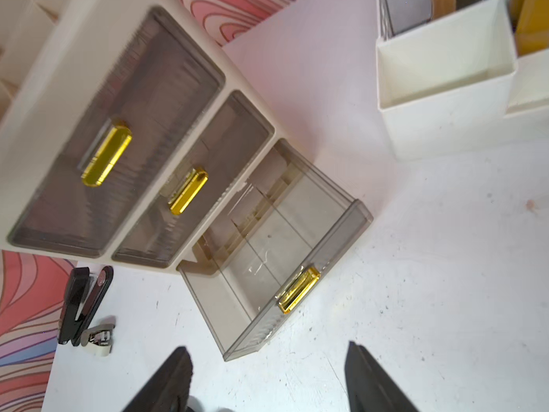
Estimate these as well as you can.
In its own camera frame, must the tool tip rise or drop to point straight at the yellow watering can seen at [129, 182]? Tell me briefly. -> I'd need a view that shows the yellow watering can, and this one doesn't.
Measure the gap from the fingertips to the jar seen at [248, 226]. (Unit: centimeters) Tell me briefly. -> There isn't a jar in this view.
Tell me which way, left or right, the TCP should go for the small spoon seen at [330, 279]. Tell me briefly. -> I don't see a small spoon.
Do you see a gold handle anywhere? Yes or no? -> yes
